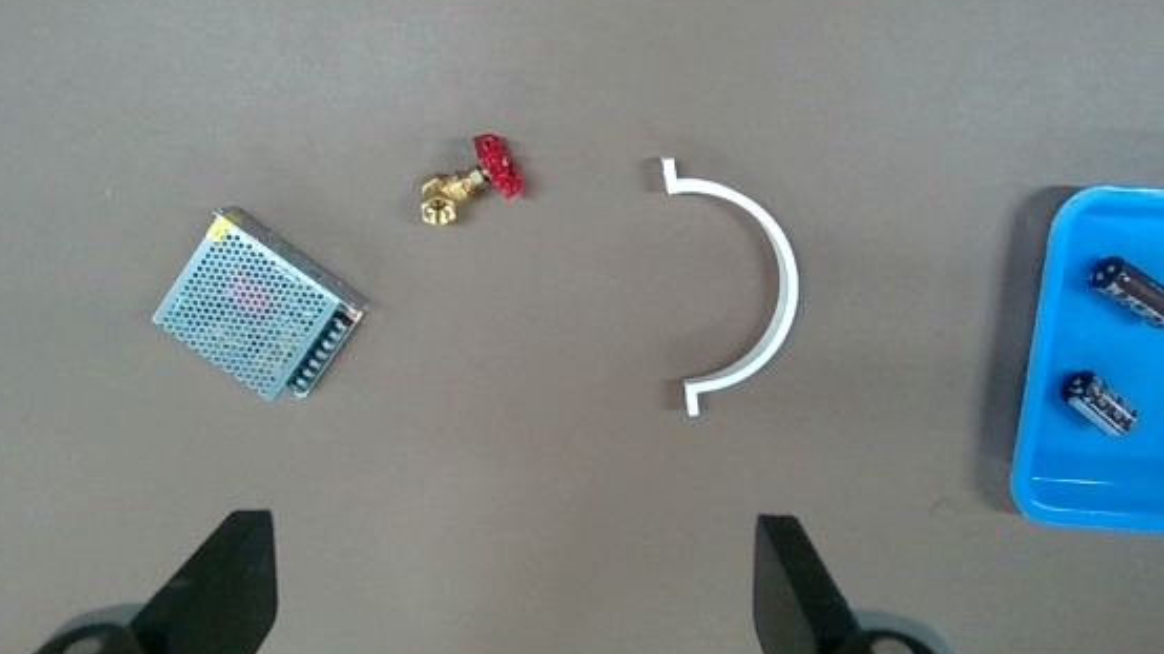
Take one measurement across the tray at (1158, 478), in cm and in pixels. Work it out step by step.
True size ≈ 26.3 cm
Opposite edges: (1119, 526), (1142, 188)
Size in pixels = √((1142 - 1119)² + (526 - 188)²) = 339 px
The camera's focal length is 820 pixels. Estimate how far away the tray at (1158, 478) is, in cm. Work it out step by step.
Depth = focal length · true size / size in pixels = 820 · 26.3 / 339 = 63.6 cm
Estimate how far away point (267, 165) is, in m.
0.626
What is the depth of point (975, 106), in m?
0.611
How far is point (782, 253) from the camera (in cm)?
60.7
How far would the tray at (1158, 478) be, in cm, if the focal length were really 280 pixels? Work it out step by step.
Depth = focal length · true size / size in pixels = 280 · 26.3 / 339 = 21.7 cm
